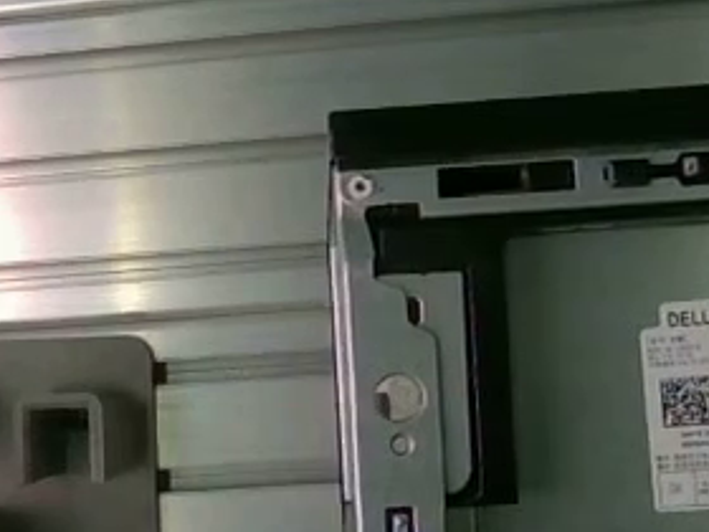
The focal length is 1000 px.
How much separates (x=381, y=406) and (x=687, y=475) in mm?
66

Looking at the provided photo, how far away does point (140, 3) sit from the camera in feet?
1.236

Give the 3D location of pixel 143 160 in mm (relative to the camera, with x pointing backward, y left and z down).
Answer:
(-372, 80, -39)

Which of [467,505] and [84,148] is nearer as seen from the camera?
[467,505]

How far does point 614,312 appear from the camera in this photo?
212mm

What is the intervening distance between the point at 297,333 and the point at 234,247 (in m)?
0.040

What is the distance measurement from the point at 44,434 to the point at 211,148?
12.1 centimetres

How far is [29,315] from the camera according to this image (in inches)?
14.42

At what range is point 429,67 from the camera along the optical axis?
37.8 cm

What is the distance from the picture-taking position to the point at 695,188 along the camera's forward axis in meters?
0.204

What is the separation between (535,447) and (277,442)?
171 mm

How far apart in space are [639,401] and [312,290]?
0.177 metres

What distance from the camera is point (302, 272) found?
1.216 ft

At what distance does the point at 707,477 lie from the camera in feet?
0.689

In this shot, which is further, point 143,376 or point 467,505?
point 143,376

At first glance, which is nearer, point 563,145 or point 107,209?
point 563,145

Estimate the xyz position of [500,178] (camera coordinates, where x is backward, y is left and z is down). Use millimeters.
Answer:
(-204, -28, -17)

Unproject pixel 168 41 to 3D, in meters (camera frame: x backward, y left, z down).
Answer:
(-0.376, 0.071, -0.084)

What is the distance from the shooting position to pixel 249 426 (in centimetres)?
36.5

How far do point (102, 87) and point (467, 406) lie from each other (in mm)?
232

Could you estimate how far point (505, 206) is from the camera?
0.204m
